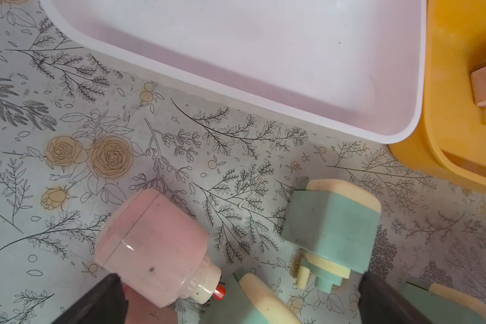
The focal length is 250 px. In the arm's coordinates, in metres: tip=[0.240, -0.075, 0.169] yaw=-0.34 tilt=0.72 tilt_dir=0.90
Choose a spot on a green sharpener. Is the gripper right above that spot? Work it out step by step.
Green sharpener: at (256, 319)
Going straight down, the gripper lands at: (201, 230)
Offset right in the picture ~ 0.032 m
Offset up in the picture ~ -0.047 m
Picture right, in the arm's axes = (cos(yaw), sin(yaw)) = (cos(-0.34), sin(-0.34)) = (0.943, -0.333)
Picture up, in the arm's axes = (-sin(yaw), cos(yaw)) = (0.333, 0.943)
Move = offset right * picture right + offset up * picture up = 0.032 * (0.943, -0.333) + (-0.047) * (0.333, 0.943) = (0.015, -0.055) m
New position = tip + move = (0.240, -0.075) + (0.015, -0.055) = (0.255, -0.130) m
Distance to move = sqrt(0.015**2 + (-0.055)**2) = 0.057 m
Lined up (within 0.02 m)? 0.057 >= 0.02, so no
